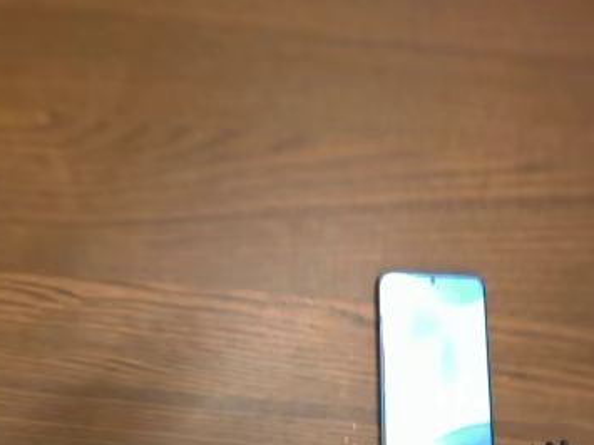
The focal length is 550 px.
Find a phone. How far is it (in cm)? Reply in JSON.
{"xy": [437, 419], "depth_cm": 36.1}
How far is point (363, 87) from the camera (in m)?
0.41
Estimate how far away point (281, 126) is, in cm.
40.2
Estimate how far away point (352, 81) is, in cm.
41.1
